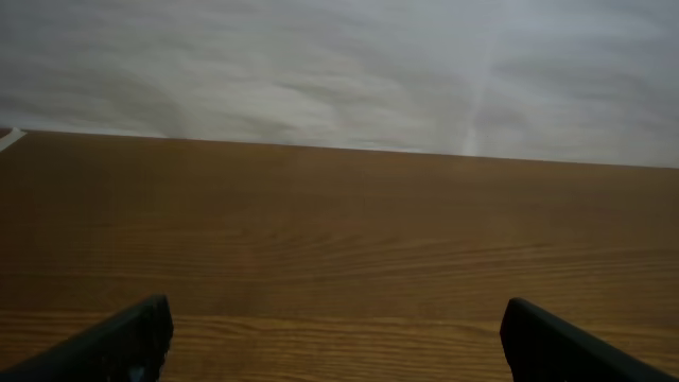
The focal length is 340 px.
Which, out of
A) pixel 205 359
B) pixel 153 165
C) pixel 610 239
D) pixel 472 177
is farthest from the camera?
pixel 472 177

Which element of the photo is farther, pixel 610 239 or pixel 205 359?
pixel 610 239

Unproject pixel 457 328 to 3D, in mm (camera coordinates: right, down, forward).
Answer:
(113, 122, 306)

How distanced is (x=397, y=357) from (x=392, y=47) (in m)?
0.465

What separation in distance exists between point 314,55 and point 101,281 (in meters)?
0.433

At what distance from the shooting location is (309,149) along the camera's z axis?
636 millimetres

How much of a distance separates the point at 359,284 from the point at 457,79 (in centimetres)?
41.8

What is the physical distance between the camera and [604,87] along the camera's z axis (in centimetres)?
59.6

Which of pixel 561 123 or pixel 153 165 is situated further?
pixel 561 123

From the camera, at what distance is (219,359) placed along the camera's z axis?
10.59 inches

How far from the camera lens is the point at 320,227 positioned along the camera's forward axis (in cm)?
42.6

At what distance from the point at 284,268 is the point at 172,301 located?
0.109m

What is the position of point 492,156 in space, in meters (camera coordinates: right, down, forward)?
(0.311, -0.068, 0.662)

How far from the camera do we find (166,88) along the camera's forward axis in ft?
1.915

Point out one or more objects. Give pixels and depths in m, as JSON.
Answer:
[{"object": "pale wall", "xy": [340, 65], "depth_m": 0.571}]

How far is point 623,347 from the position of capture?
29.9 centimetres

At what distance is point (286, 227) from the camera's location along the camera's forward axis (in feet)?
1.384

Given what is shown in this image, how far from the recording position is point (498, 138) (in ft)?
2.107
